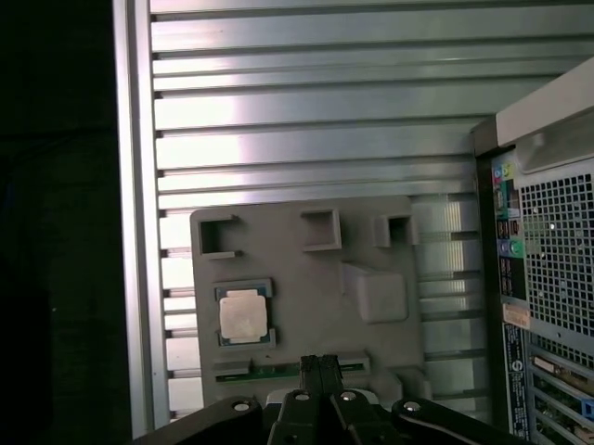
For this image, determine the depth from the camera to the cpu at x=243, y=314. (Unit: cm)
Somewhere near 34 centimetres.
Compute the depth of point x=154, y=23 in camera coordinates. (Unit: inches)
The camera is 15 inches from point x=154, y=23.
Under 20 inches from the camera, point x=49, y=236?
No
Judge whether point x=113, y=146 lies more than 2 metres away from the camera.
No
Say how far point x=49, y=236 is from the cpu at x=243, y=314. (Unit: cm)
My estimate is 113 centimetres.
